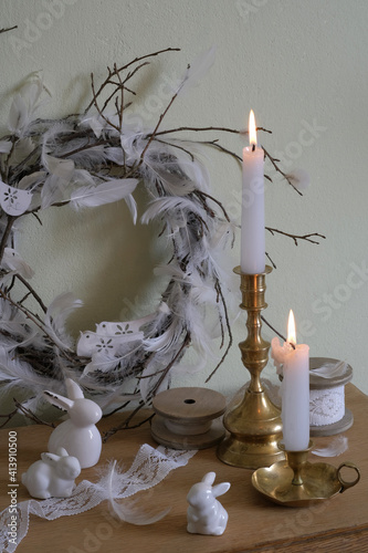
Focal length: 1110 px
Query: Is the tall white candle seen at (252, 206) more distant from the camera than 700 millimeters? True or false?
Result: True
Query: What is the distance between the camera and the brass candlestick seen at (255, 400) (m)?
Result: 1.130 meters
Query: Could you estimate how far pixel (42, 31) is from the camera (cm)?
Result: 118.2 centimeters
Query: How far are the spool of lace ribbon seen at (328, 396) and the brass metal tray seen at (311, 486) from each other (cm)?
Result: 14.6 centimeters
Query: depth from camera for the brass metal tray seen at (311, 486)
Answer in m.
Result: 1.050 meters
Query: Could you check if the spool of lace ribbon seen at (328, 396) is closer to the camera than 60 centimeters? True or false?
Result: False
